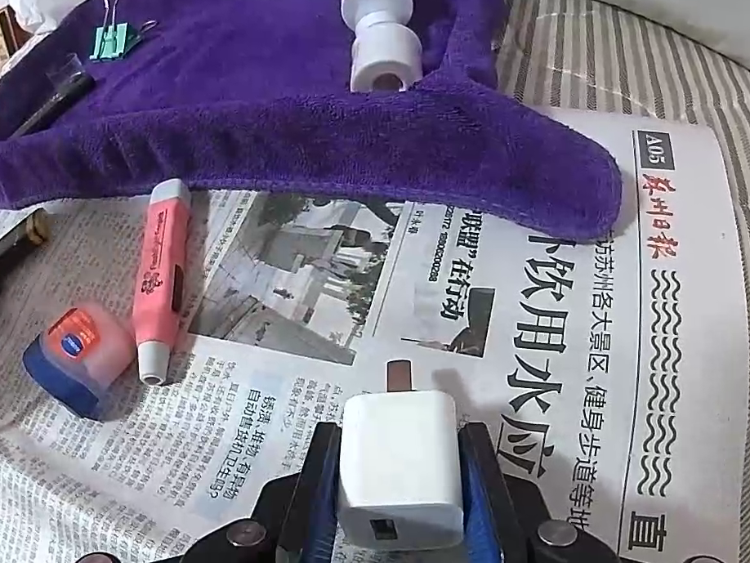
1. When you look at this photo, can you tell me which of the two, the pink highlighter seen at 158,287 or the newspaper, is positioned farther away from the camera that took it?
The pink highlighter is farther.
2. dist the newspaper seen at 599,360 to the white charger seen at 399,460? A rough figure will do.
Somewhere around 7cm.
